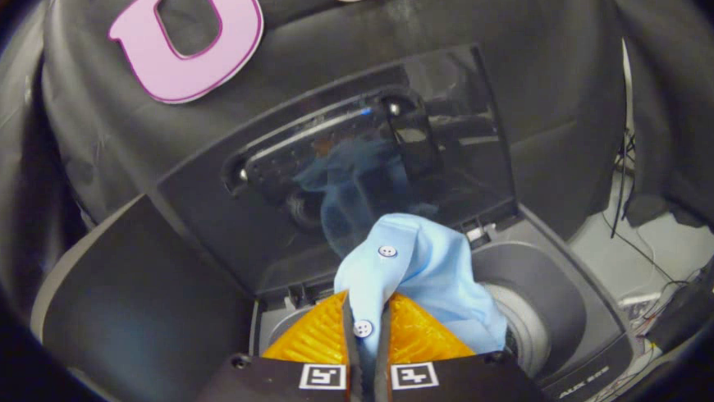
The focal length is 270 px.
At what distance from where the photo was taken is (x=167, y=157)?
15.47 inches

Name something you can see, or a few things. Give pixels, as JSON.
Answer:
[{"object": "top-loading washing machine", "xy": [540, 306]}, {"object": "black box", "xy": [695, 301]}, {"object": "light blue buttoned shirt", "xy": [420, 268]}]

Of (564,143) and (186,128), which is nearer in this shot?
(186,128)

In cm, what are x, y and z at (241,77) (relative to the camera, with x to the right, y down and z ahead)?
(-19.1, -22.4, 36.4)

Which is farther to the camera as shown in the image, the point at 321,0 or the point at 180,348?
the point at 321,0

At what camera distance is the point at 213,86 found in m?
0.358

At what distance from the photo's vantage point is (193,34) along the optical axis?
12.03 inches

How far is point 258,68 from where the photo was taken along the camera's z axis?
0.361 meters

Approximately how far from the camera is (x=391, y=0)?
1.069 ft

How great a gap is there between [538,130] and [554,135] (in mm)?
62

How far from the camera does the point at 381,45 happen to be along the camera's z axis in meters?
0.367

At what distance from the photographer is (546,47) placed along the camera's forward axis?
0.375 meters

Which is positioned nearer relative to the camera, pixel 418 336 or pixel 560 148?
pixel 418 336

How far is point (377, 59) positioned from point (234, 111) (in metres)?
0.254

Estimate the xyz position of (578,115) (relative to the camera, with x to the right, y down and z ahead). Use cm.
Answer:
(55.1, -23.6, 46.6)

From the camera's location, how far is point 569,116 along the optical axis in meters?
0.466

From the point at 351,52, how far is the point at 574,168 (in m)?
0.642

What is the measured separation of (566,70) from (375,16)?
45.7 cm
